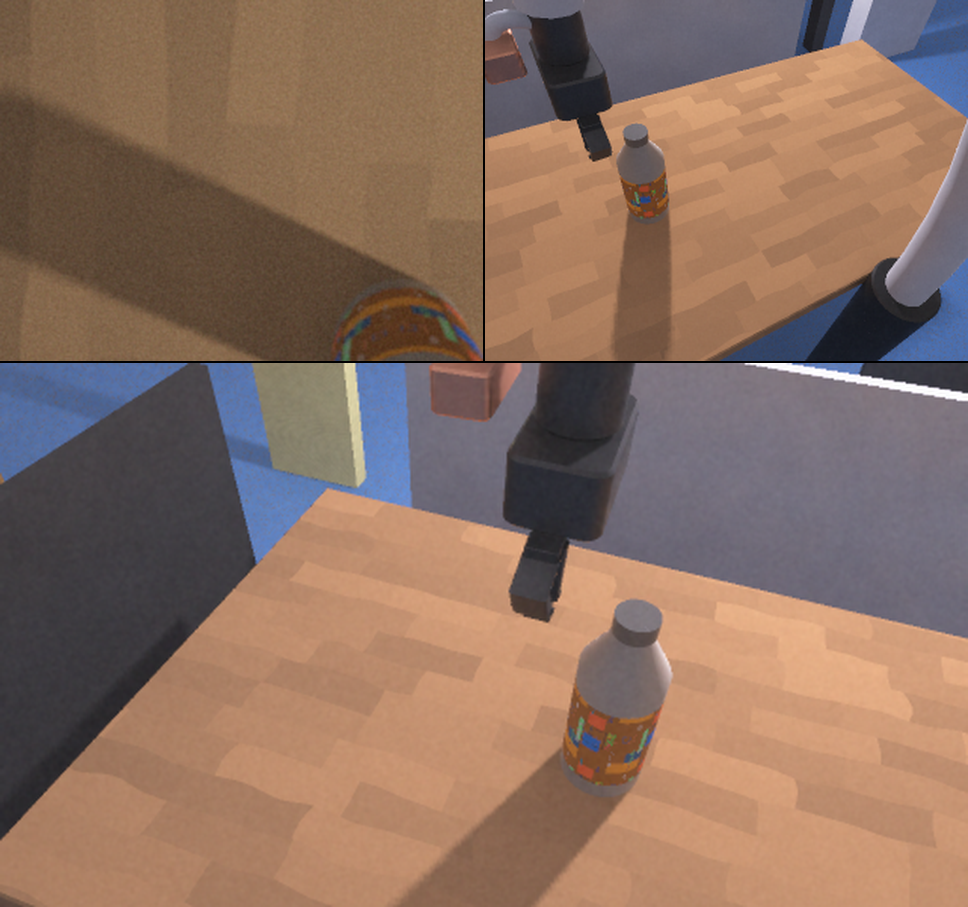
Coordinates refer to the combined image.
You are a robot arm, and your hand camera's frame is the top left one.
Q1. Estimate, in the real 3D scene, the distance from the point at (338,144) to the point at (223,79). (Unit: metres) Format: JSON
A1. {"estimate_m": 0.060}

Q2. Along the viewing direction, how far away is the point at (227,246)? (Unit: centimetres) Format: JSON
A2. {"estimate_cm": 29.9}

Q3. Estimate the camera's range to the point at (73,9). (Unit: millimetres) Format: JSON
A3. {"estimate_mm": 302}

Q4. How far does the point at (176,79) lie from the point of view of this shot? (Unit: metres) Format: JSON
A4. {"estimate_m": 0.296}

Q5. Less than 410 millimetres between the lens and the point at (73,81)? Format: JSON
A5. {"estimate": true}

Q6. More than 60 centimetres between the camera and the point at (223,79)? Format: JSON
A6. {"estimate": false}

